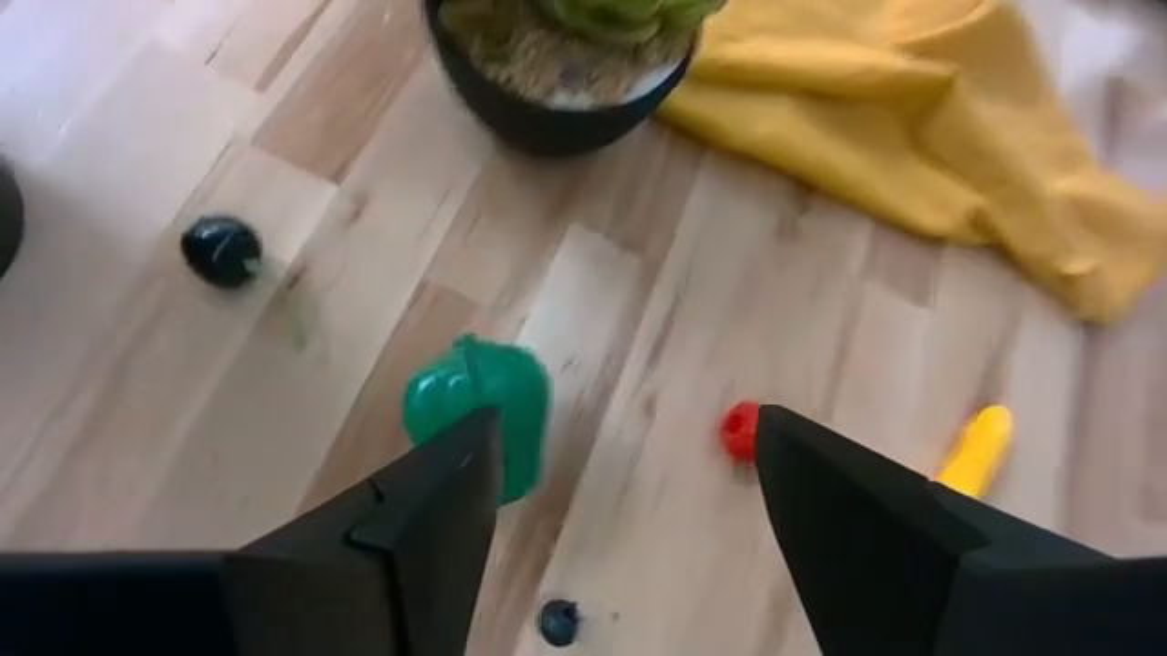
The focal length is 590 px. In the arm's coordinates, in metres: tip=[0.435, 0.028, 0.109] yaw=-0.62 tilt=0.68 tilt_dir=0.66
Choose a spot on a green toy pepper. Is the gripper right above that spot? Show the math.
Green toy pepper: at (487, 374)
Where the gripper would land: (540, 475)
Offset right in the picture ~ -0.024 m
Offset up in the picture ~ 0.028 m
Picture right, in the arm's axes = (cos(yaw), sin(yaw)) = (cos(-0.62), sin(-0.62)) = (0.814, -0.581)
Picture up, in the arm's axes = (-sin(yaw), cos(yaw)) = (0.581, 0.814)
Move = offset right * picture right + offset up * picture up = -0.024 * (0.814, -0.581) + 0.028 * (0.581, 0.814) = (-0.003, 0.037) m
Goal = tip + move = (0.435, 0.028) + (-0.003, 0.037) = (0.432, 0.065) m
Distance to move = sqrt((-0.003)**2 + 0.037**2) = 0.037 m
Lined up (within 0.02 m)? 0.037 >= 0.02, so no
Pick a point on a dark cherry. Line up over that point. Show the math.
Dark cherry: at (221, 239)
Where the gripper would land: (540, 475)
Offset right in the picture ~ -0.114 m
Offset up in the picture ~ 0.074 m
Picture right, in the arm's axes = (cos(yaw), sin(yaw)) = (cos(-0.62), sin(-0.62)) = (0.814, -0.581)
Picture up, in the arm's axes = (-sin(yaw), cos(yaw)) = (0.581, 0.814)
Move = offset right * picture right + offset up * picture up = -0.114 * (0.814, -0.581) + 0.074 * (0.581, 0.814) = (-0.050, 0.126) m
Goal = tip + move = (0.435, 0.028) + (-0.050, 0.126) = (0.385, 0.154) m
Distance to move = sqrt((-0.050)**2 + 0.126**2) = 0.136 m
Lined up before the move (within 0.02 m)? 0.136 >= 0.02, so no
